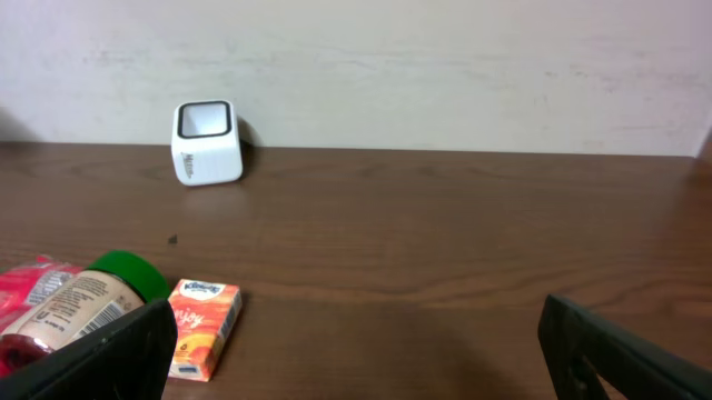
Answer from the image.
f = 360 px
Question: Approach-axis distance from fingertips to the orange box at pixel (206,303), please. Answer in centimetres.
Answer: 14.7

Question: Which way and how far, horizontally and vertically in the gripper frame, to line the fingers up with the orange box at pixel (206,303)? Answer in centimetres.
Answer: left by 11.5; down by 11.9

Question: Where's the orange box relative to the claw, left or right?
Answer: left

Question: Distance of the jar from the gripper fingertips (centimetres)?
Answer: 23.0

